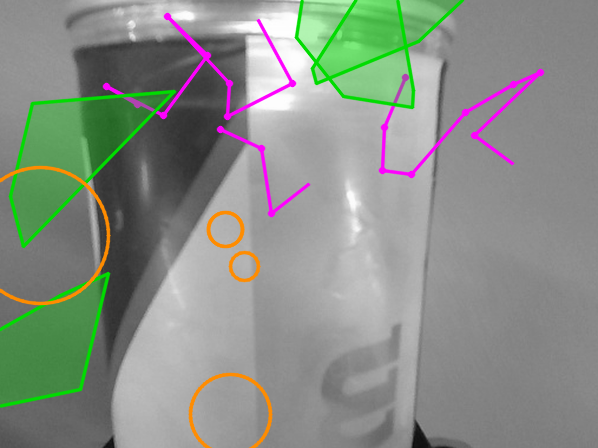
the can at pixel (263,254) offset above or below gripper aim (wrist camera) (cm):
up by 6.6
